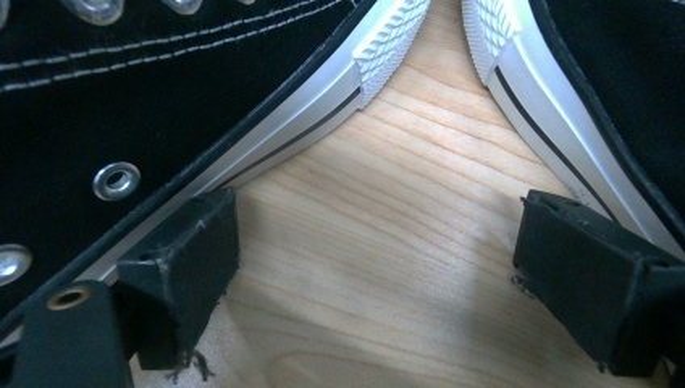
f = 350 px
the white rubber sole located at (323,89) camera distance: 0.099 m
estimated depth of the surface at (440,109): 0.128 m
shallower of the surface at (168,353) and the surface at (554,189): The surface at (168,353)
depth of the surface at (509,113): 0.122 m
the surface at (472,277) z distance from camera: 0.100 m
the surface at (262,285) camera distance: 0.098 m
